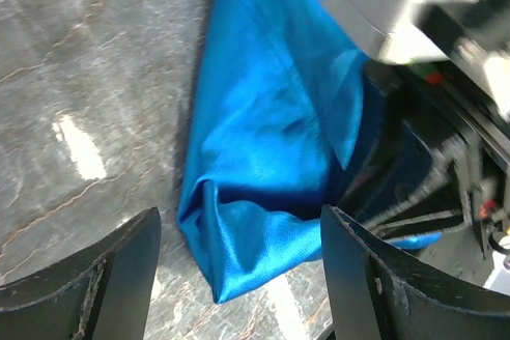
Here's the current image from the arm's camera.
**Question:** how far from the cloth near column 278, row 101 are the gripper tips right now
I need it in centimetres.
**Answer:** Distance is 8 centimetres.

